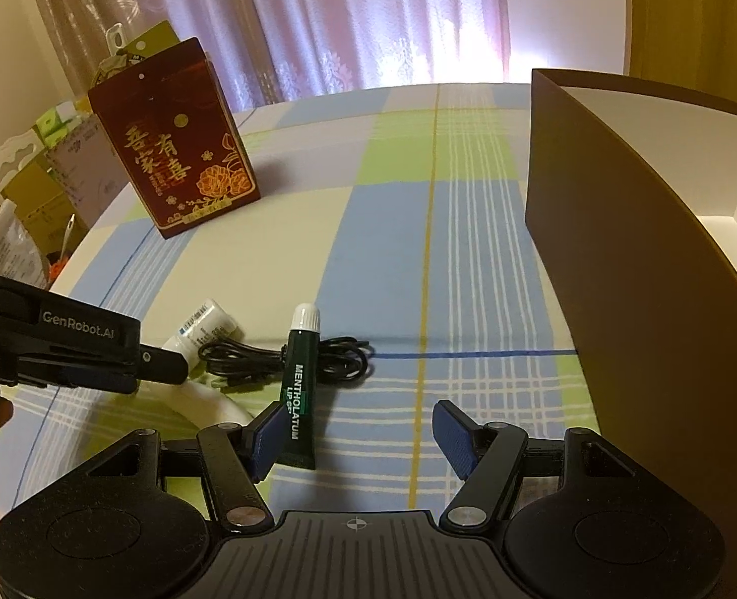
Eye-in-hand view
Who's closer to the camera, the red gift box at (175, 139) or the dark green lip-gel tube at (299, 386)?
dark green lip-gel tube
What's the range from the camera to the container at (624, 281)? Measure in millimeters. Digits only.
128
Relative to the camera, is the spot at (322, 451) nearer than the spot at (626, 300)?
no
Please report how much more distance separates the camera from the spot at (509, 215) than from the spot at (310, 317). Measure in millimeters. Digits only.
84
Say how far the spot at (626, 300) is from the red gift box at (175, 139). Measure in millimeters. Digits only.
328
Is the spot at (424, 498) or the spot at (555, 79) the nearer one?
spot at (424, 498)
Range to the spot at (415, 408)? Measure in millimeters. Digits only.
187
